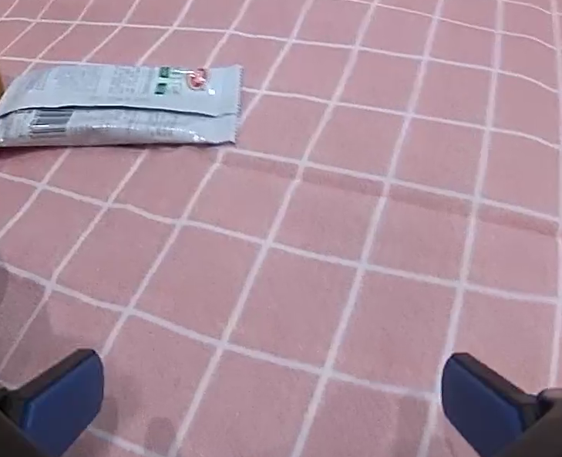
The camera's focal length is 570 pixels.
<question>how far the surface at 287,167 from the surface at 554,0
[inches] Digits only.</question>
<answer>9.6</answer>
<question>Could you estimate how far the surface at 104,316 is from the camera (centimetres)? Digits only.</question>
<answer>21.0</answer>
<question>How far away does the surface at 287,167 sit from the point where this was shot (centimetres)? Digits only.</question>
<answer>25.3</answer>
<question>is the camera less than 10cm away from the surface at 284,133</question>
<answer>no</answer>
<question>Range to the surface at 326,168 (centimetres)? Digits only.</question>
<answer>25.0</answer>
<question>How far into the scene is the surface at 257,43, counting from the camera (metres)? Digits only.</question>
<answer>0.317</answer>
